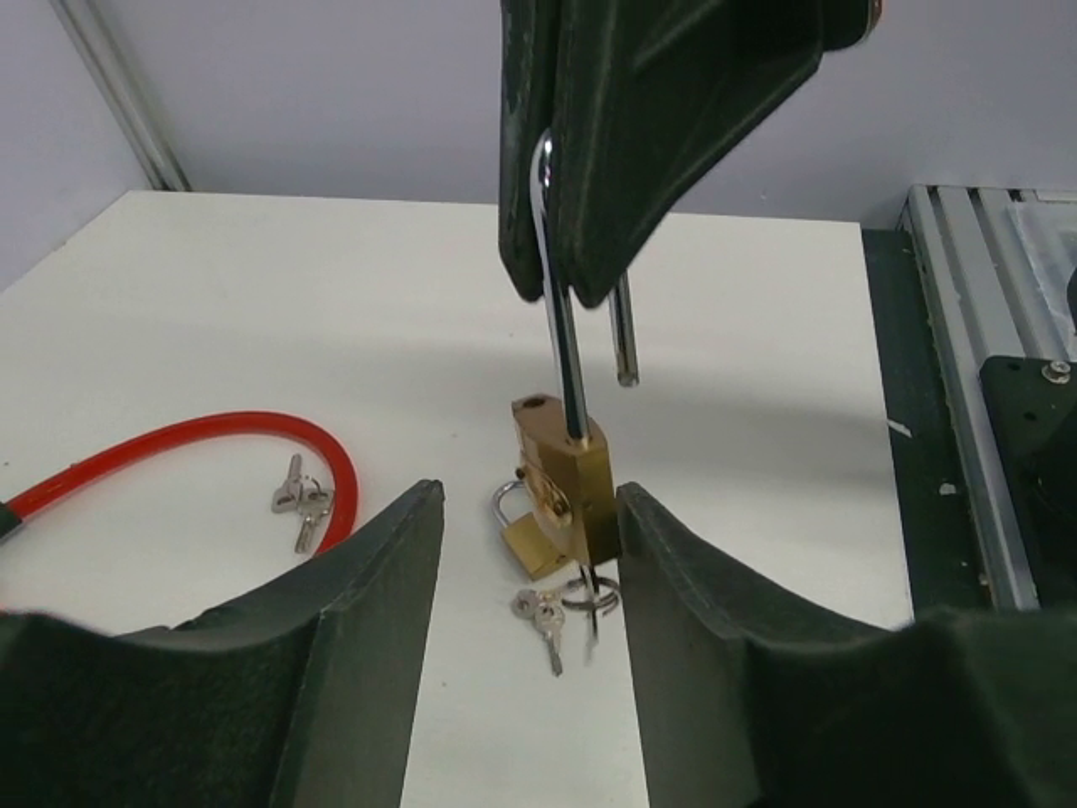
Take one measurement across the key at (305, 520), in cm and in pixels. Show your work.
True size ≈ 3.2 cm
Edge pixels: (296, 539), (322, 488)
Apparent size = √((322 − 296)² + (539 − 488)²) = 57 px
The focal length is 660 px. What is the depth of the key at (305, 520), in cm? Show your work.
Distance = focal length × true size ÷ apparent size = 660 × 3.2 ÷ 57 = 37.1 cm
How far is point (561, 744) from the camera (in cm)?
27.2
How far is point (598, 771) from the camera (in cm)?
26.4
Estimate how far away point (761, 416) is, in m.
0.384
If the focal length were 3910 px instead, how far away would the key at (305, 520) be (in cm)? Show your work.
Distance = focal length × true size ÷ apparent size = 3910 × 3.2 ÷ 57 = 219.5 cm
